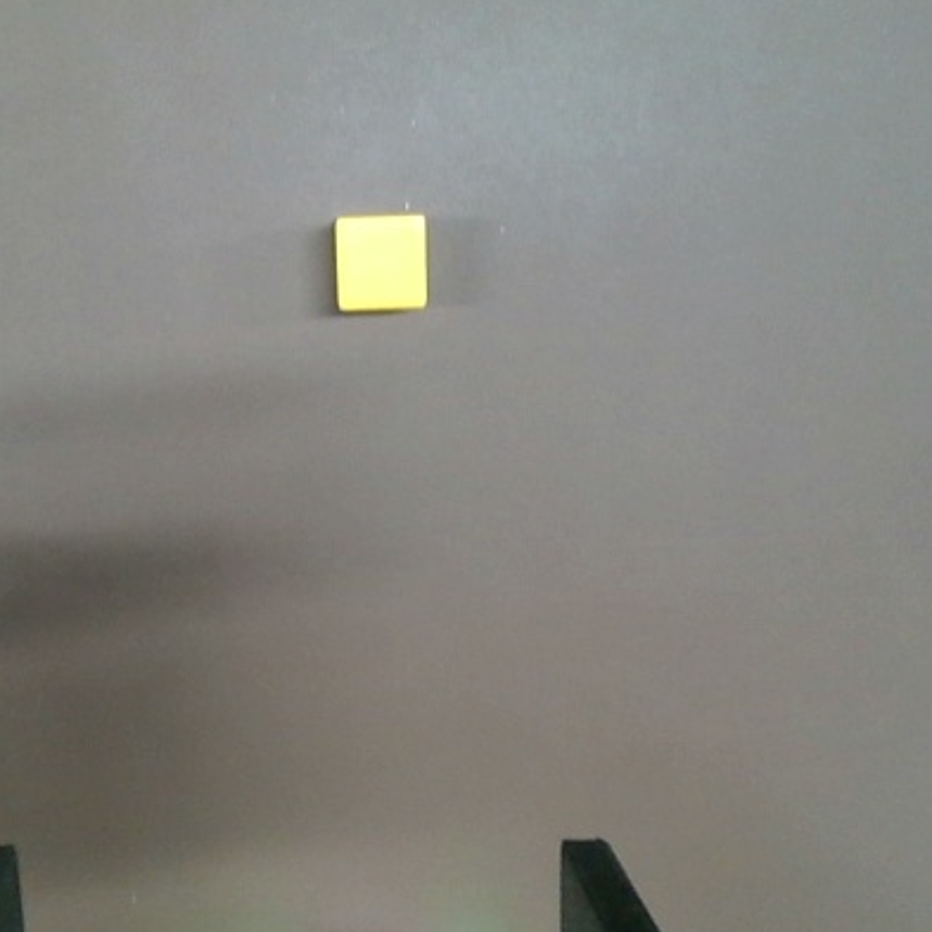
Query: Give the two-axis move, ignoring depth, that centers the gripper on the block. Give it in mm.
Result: 31 right / 167 up
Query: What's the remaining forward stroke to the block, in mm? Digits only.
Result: 392
